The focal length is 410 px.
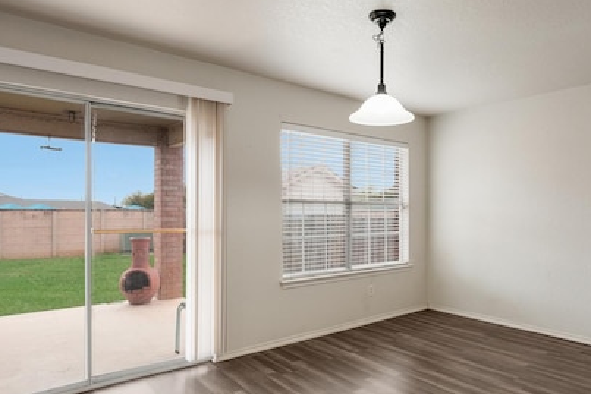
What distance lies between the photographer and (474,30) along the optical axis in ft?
9.58

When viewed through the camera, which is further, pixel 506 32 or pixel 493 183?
pixel 493 183

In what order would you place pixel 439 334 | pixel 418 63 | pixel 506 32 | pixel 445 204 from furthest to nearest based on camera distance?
pixel 445 204 → pixel 439 334 → pixel 418 63 → pixel 506 32

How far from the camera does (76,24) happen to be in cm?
321

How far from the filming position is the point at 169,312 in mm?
3861

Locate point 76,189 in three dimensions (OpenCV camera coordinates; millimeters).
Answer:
(-1622, -46, 3393)

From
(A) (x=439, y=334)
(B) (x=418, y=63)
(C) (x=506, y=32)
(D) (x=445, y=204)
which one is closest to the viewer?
(C) (x=506, y=32)

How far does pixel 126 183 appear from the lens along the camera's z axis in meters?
3.59

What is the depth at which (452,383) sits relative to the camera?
10.1 feet

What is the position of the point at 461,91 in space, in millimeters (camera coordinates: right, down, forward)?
(1834, -1157, 4404)

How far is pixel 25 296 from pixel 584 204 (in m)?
5.02

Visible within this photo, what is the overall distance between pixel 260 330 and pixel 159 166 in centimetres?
179

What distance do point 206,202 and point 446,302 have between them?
3463 mm

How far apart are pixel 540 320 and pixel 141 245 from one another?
13.7 feet

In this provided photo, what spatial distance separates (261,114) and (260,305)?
1866mm

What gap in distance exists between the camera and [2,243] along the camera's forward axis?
3148mm

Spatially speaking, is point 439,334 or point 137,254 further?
point 439,334

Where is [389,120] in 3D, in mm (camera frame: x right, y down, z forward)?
(622, -493, 2660)

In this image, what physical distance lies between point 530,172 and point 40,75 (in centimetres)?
462

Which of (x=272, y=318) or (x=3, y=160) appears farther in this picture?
(x=272, y=318)

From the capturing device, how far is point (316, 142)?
15.2 feet

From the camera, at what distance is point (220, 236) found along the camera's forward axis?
3.81 m

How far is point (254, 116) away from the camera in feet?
13.6
